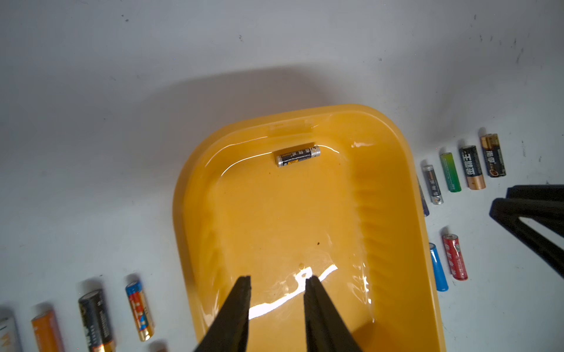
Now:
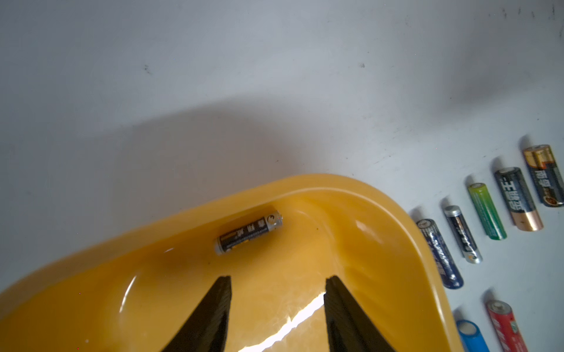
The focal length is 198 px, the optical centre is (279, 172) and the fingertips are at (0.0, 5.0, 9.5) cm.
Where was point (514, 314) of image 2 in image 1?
[458, 240]
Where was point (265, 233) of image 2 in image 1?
[308, 158]
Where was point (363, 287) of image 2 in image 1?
[365, 201]
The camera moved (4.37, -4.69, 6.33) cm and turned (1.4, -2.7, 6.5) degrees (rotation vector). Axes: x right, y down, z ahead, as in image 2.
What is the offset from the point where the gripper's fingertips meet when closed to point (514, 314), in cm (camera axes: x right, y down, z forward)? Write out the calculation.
Match in image 1: (458, 240)
Lens distortion: small
Corrected for the turn = (458, 240) rotated by (-1.4, 2.7, -6.5) degrees = (485, 226)
Shift in y = 226 - 314 = -88 px
Pixels from centre = 226 - 172 = 54 px
Depth = (focal length * move down - pixels from centre * move ahead) / shift = (198 * (-4.69) - 54 * 6.33) / (-88) = (-928.62 - 341.82) / (-88) = -1270.44 / (-88) = 14.4 cm
Right of the camera ~ 17.2 cm
Down from the camera ~ 9.7 cm
From the fingertips = (right, down, depth) - fingertips = (17.2, 9.7, 14.4) - (0.0, 5.0, 9.5) = (17.2, 4.7, 4.9) cm
If I closed now, would that point be between the fingertips? no
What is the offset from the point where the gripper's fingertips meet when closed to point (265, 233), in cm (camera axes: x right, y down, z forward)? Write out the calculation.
Match in image 1: (308, 158)
Lens distortion: small
Corrected for the turn = (308, 158) rotated by (-1.4, 2.7, -6.5) degrees = (316, 159)
Shift in y = 159 - 233 = -74 px
Pixels from centre = 159 - 172 = -13 px
Depth = (focal length * move down - pixels from centre * move ahead) / shift = (198 * (-4.69) - (-13) * 6.33) / (-74) = (-928.62 - (-82.29)) / (-74) = -846.33 / (-74) = 11.4 cm
Right of the camera ~ -0.8 cm
Down from the camera ~ 3.3 cm
From the fingertips = (right, down, depth) - fingertips = (-0.8, 3.3, 11.4) - (0.0, 5.0, 9.5) = (-0.8, -1.7, 1.9) cm
If I closed now, would that point be between the fingertips? no
